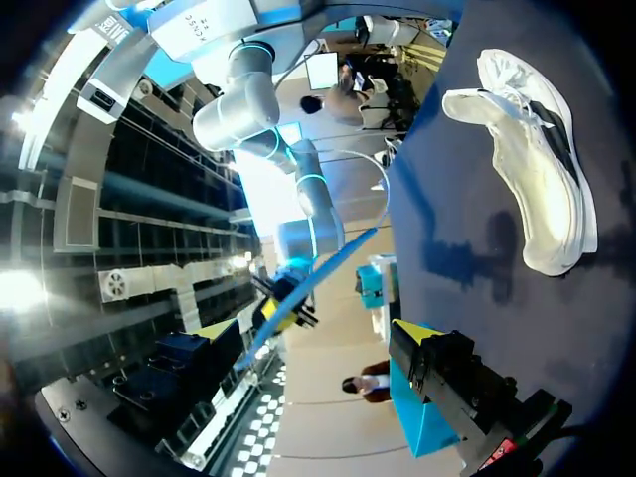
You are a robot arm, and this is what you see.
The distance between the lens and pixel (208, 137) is 14 inches.
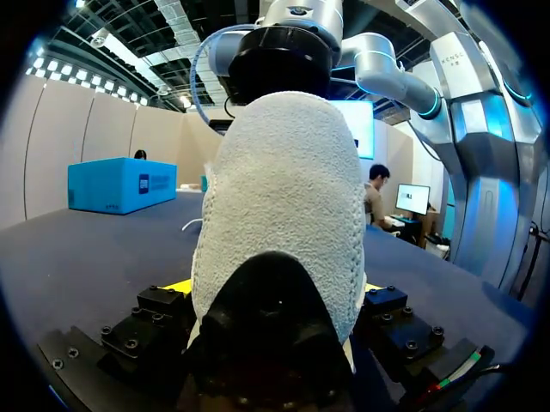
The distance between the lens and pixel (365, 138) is 61 inches.
